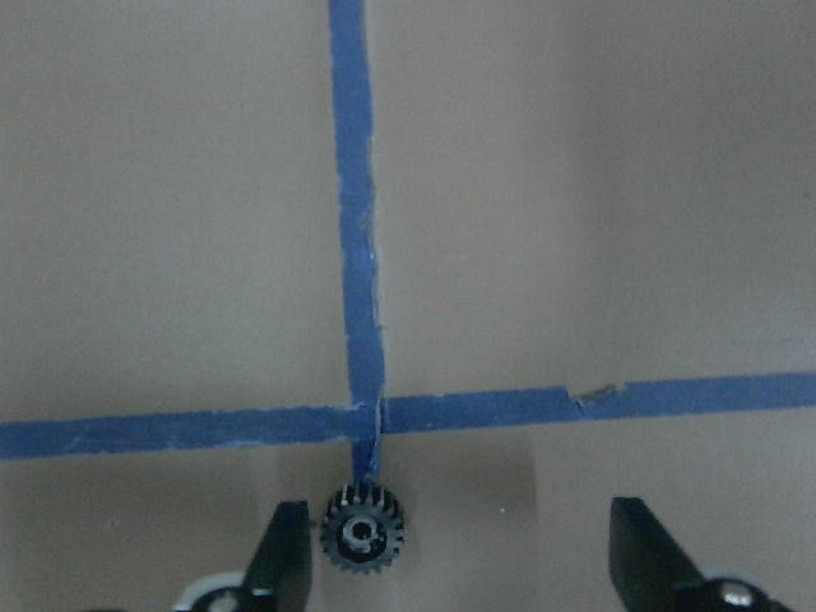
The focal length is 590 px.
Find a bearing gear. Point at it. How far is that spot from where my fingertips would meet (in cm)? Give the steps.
Where the fingertips would meet: at (457, 520), depth ≈ 16.0 cm
Bearing gear: at (364, 525), depth ≈ 15.7 cm
Ahead = object depth − fingertip depth = 15.7 − 16.0 = -0.3 cm
Right of the fingertips ≈ -2.5 cm
Down from the fingertips ≈ 0.0 cm
Total distance = √(ahead² + right² + down²) = √((-0.3)² + (-2.5)² + 0.0²) = 2.5 cm
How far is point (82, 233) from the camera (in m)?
0.155
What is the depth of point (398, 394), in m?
0.162
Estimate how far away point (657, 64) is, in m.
0.158
